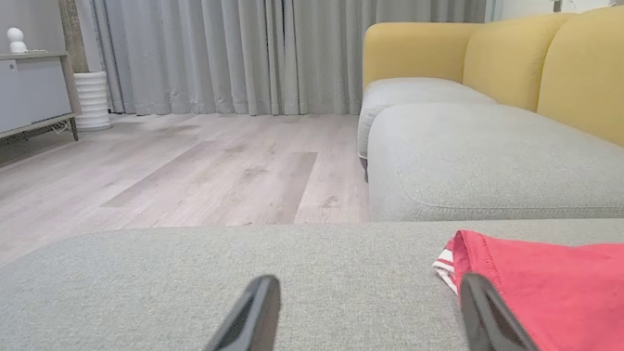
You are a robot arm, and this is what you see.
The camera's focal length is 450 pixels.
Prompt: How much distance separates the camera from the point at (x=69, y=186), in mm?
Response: Around 2008 millimeters

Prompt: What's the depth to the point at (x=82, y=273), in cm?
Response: Around 40.6 centimeters

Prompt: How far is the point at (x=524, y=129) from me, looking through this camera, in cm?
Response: Around 104.3 centimeters

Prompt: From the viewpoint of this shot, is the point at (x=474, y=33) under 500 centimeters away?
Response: Yes

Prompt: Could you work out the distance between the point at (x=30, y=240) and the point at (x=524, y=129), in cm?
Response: Around 145.1 centimeters

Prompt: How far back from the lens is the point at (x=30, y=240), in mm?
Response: Around 1460 millimeters

